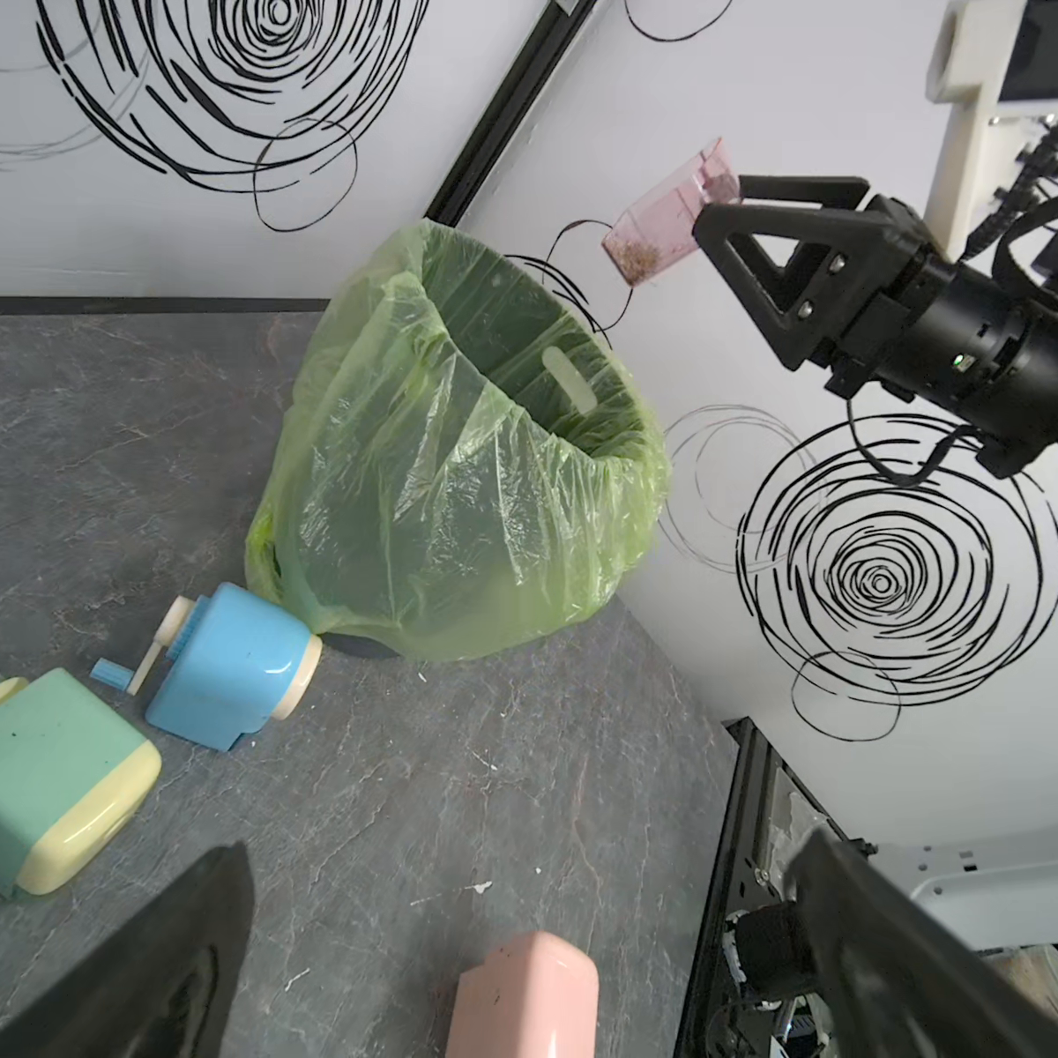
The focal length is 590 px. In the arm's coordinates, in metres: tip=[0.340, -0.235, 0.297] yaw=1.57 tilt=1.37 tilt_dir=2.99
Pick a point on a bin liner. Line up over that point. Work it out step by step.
Bin liner: at (462, 512)
Going straight down, the gripper lands: below the image
Gap right in the image: about 0.029 m
Gap up in the image: about 0.189 m
Image right, in the arm's axes = (cos(yaw), sin(yaw)) = (cos(1.57), sin(1.57)) = (0.001, 1.000)
Image up, in the arm's axes = (-sin(yaw), cos(yaw)) = (-1.000, 0.001)
Move = gap right * image right + gap up * image up = 0.029 * (0.001, 1.000) + 0.189 * (-1.000, 0.001) = (-0.189, 0.029) m
New position = tip + move = (0.340, -0.235) + (-0.189, 0.029) = (0.151, -0.206) m
Length of the move = sqrt((-0.189)^2 + 0.029^2) = 0.191 m
Lined up already (within 0.02 m)? 0.191 >= 0.02, so no
